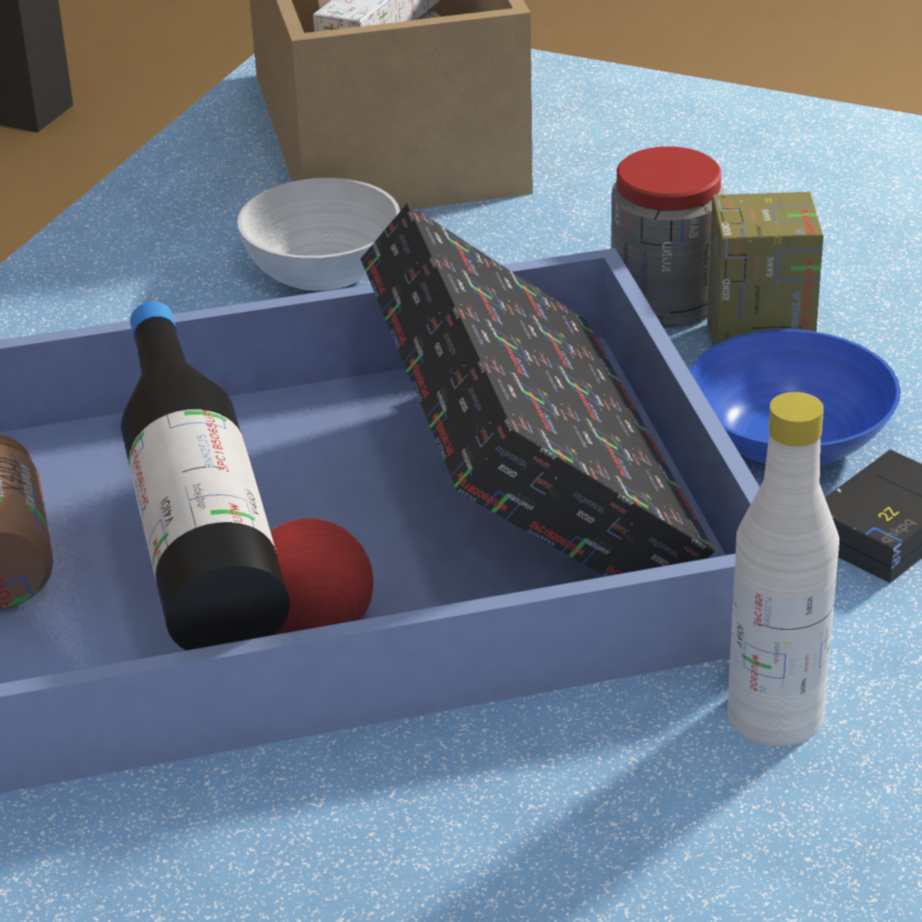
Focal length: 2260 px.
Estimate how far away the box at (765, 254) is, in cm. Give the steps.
True span ≈ 10.4 cm
Endpoints: (765, 193), (765, 329)
Span in the image = 329 - 193 = 136 px
Distance = focal length · true span / span in the image = 2260 · 10.4 / 136 = 172.8 cm
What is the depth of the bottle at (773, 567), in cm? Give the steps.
True span ≈ 5.8 cm
Endpoints: (735, 564), (835, 572)
Span in the image = √((835 - 735)² + (572 - 564)²) = 100 px
Distance = focal length · true span / span in the image = 2260 · 5.8 / 100 = 131.1 cm
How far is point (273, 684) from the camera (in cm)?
137.4
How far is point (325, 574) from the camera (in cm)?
141.9
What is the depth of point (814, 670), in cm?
135.7
